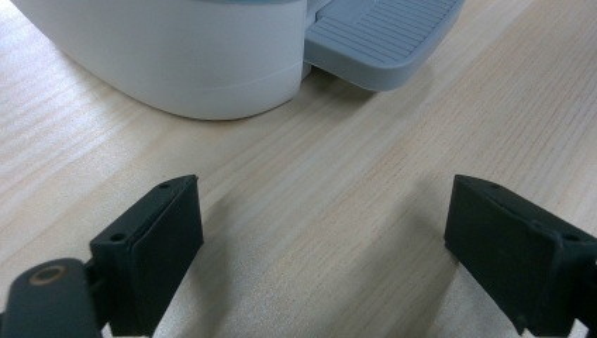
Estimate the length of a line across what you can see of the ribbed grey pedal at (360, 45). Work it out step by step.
Physical span ≈ 5.0 cm
Opposite edges: (306, 45), (437, 45)
Apparent span = 437 − 306 = 131 px
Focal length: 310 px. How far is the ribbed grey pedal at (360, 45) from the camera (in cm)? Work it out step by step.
Depth = focal length × physical span / apparent span = 310 × 5.0 / 131 = 11.8 cm
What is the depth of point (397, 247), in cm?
10.5
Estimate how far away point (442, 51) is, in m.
0.152
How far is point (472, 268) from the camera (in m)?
0.080
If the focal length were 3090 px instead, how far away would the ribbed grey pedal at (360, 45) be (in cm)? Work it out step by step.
Depth = focal length × physical span / apparent span = 3090 × 5.0 / 131 = 117.9 cm
